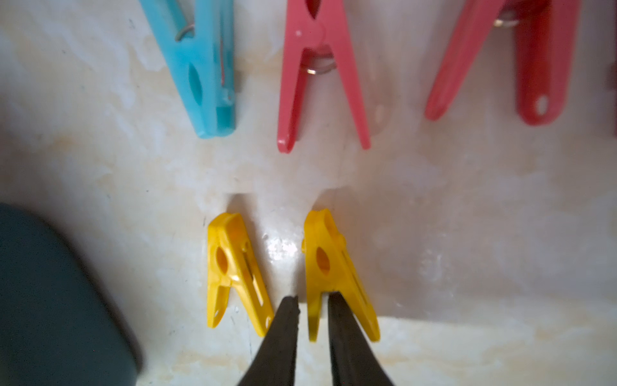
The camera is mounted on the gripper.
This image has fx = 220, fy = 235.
**Question:** To set a cup at the far right of the pair in the image, next to which object should it go, the light blue clothespin at (196,46) or the red clothespin at (318,38)?
**Answer:** the red clothespin

**Question:** In Hebrew reading order, which of the red clothespin at (318,38) or the light blue clothespin at (196,46) would be read last?
**Answer:** the light blue clothespin

**Question:** Suppose a cable pulls the red clothespin at (318,38) and the yellow clothespin at (232,263) toward the lens at the same speed. Does the red clothespin at (318,38) arrive first?
**Answer:** yes

